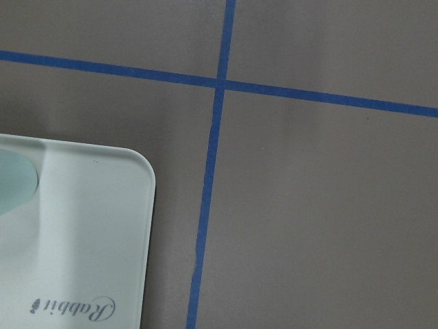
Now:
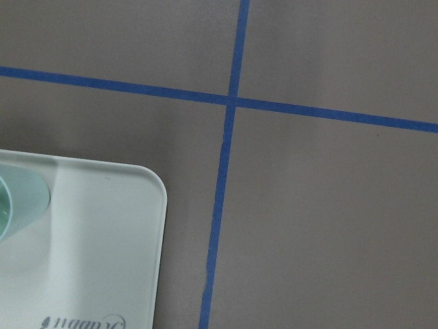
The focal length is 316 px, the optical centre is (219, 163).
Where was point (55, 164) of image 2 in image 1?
[44, 147]
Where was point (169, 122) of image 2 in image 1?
[157, 105]
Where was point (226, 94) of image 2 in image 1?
[215, 77]
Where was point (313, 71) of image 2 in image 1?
[302, 54]
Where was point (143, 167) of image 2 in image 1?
[131, 150]
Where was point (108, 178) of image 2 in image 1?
[96, 161]
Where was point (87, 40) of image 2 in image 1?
[74, 21]
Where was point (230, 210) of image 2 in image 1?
[219, 193]
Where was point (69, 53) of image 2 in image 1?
[56, 35]
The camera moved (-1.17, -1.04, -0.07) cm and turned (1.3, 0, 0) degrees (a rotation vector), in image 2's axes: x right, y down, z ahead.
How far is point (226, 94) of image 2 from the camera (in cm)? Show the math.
In image 1: (215, 77)
Lens distortion: small
With the camera's turn undone = (215, 77) rotated by (-1.3, 0, 0) degrees = (215, 85)
Parallax in x = 215 - 226 = -11 px
Pixels from centre = 215 - 219 = -4 px
Depth = (focal length * move right - pixels from centre * move ahead) / parallax = (316 * (-1.17) - (-4) * (-0.07)) / (-11) = (-369.72 - 0.28) / (-11) = -370 / (-11) = 33.6 cm
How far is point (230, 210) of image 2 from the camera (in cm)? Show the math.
In image 1: (219, 193)
Lens distortion: small
With the camera's turn undone = (219, 193) rotated by (-1.3, 0, 0) degrees = (219, 200)
Parallax in x = 219 - 230 = -11 px
Pixels from centre = 219 - 219 = 0 px
Depth = (focal length * move right - pixels from centre * move ahead) / parallax = (316 * (-1.17) - 0 * (-0.07)) / (-11) = (-369.72 - 0) / (-11) = -369.72 / (-11) = 33.6 cm
